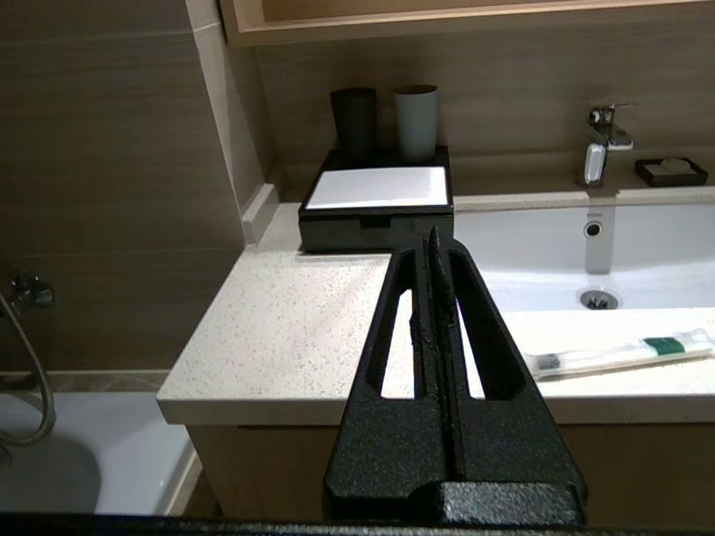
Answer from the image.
Query: I'm trying to tell which is farther from the camera, the point at 181,214 or the point at 515,143.
Result: the point at 515,143
Query: I'm trying to tell which is farther from the camera, the point at 421,65 or the point at 253,473.
Result: the point at 421,65
Query: I'm trying to tell which is farther from the camera, the point at 204,436 or the point at 655,435.
Result: the point at 204,436
Query: How far from the camera would you say the point at 289,199 is? (Unit: millimeters) Roughly is fine.
Result: around 884 mm
Query: From the point at 181,214, how far is the point at 655,435? (Unit: millimeters) Roughly is fine.
Result: around 662 mm
